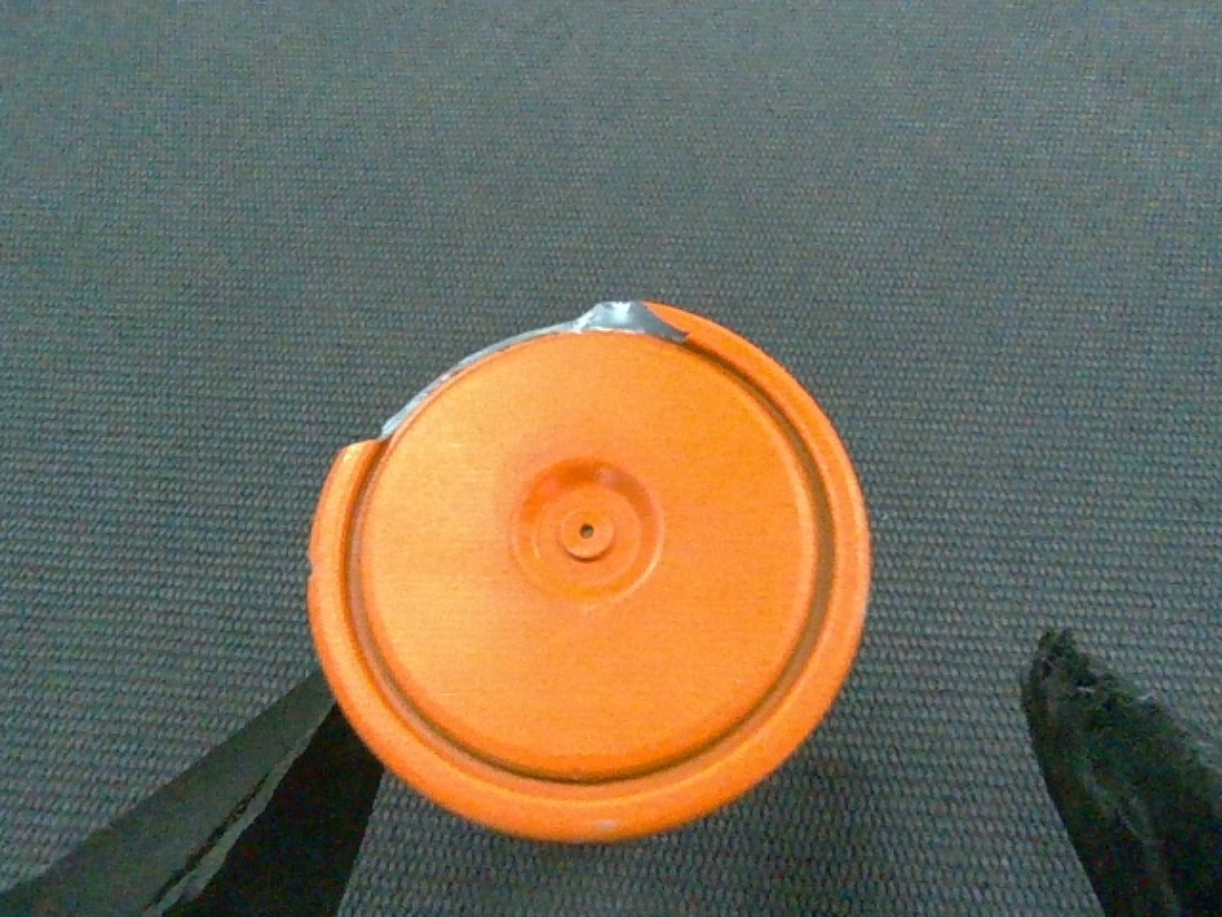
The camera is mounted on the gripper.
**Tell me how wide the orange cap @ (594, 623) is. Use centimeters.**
Something like 5 cm.

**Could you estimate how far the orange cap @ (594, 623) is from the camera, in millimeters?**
Approximately 68 mm.

